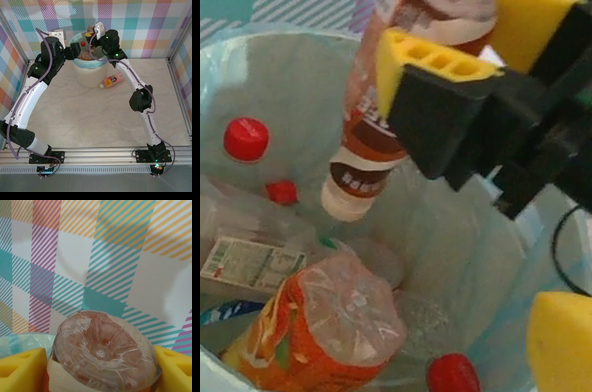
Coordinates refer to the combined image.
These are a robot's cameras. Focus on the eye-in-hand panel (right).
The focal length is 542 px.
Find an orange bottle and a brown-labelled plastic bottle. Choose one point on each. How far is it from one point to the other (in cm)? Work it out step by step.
Orange bottle: pixel (307, 329), depth ~ 24.5 cm
Brown-labelled plastic bottle: pixel (368, 132), depth ~ 29.1 cm
Offset across the image ~ 9.4 cm
Depth offset = 29.1 - 24.5 = 4.6 cm
Total distance = sqrt(offset across the image**2 + depth offset**2) = sqrt(9.4**2 + 4.6**2) = 10.5 cm
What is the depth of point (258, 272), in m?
0.333
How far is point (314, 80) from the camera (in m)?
0.406
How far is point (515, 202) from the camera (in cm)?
22.4
